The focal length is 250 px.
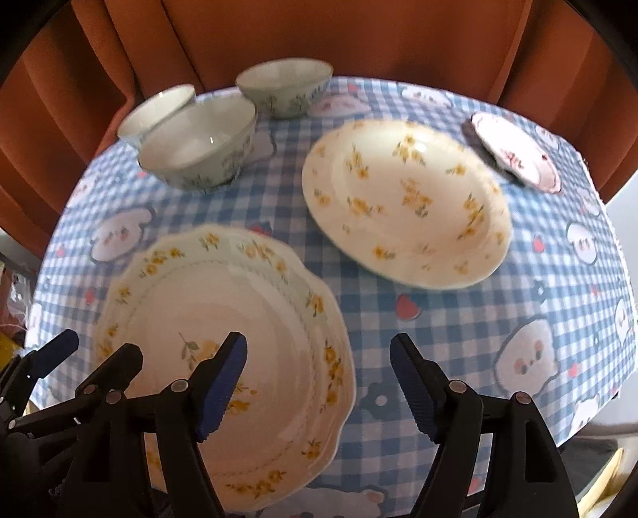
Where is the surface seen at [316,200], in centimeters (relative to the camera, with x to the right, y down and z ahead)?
(-0.1, -5.6, 18.3)

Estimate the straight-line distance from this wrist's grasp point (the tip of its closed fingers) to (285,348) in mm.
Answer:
41

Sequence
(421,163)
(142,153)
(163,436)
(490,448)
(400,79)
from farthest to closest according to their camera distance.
(400,79)
(421,163)
(142,153)
(490,448)
(163,436)

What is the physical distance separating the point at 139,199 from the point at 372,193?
0.278 metres

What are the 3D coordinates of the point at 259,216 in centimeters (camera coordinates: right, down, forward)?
(-5.4, -5.3, 21.9)

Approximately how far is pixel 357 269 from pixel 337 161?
0.101 meters

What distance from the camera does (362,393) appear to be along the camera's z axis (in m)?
0.160

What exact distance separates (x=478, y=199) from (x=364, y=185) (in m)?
0.117

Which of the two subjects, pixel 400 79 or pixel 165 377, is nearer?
pixel 165 377

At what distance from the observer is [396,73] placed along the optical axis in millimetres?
316

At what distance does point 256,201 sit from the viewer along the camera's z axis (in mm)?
226

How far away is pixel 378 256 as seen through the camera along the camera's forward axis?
6.42 inches

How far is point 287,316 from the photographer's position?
0.166 m

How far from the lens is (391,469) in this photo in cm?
13.4

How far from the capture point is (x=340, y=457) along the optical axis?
14.0cm

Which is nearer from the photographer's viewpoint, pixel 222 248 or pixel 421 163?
pixel 222 248

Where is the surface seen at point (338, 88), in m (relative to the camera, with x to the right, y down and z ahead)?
(0.036, -0.312, 0.326)

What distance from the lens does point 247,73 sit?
23.9cm

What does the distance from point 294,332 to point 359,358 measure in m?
0.052

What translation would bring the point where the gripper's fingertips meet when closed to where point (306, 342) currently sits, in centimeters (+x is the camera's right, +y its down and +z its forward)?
(-0.9, 0.9, 2.8)

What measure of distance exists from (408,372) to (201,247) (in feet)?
0.546

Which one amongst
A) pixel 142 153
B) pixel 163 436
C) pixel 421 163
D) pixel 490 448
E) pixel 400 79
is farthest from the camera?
pixel 400 79

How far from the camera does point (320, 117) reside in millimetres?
285

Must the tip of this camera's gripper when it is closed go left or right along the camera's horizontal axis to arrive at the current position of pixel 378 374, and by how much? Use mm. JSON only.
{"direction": "right", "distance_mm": 43}

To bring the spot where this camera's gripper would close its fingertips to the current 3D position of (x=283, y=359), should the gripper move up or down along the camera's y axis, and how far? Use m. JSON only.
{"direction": "down", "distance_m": 0.021}

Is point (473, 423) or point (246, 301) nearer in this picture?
point (473, 423)

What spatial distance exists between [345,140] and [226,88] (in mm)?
320
